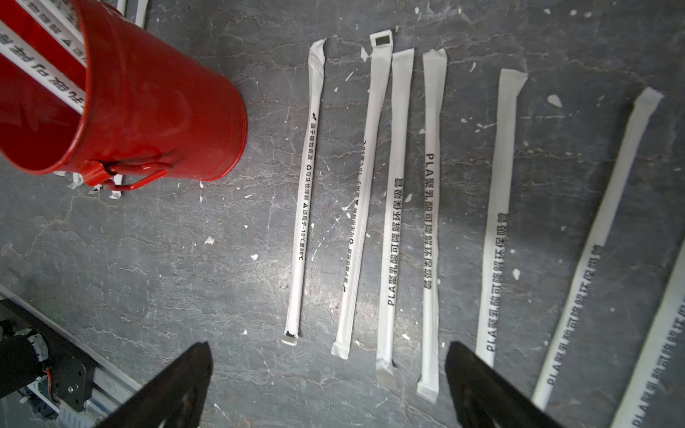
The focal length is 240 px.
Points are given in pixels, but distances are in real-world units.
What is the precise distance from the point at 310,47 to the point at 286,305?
0.203 metres

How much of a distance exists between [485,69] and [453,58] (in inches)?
0.84

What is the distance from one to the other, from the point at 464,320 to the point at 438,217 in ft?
0.240

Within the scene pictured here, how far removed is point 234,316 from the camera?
0.233 meters

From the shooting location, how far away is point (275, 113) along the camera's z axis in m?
0.204

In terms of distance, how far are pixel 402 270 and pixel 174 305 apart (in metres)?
0.238

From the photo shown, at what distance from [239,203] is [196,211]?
5.1 cm

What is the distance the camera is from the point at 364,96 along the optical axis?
0.185m

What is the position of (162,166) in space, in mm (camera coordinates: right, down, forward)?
(-111, -27, 146)

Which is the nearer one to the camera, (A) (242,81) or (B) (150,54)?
(B) (150,54)

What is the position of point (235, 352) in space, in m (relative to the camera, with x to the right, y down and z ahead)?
(-0.107, 0.128, 0.237)

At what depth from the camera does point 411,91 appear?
17.7cm

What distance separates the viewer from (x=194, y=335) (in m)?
0.248

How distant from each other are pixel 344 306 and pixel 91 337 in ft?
1.115

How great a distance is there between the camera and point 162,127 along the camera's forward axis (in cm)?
14.2

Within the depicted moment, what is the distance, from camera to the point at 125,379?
283 millimetres

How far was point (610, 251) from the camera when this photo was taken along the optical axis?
6.18 inches

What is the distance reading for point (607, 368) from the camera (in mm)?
163

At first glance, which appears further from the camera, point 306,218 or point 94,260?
point 94,260

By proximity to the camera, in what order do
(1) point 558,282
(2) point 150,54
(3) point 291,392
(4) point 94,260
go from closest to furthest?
(2) point 150,54 < (1) point 558,282 < (3) point 291,392 < (4) point 94,260

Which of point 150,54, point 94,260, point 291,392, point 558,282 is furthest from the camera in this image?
point 94,260

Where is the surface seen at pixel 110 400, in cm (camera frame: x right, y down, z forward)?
(-29.2, 21.9, 29.3)
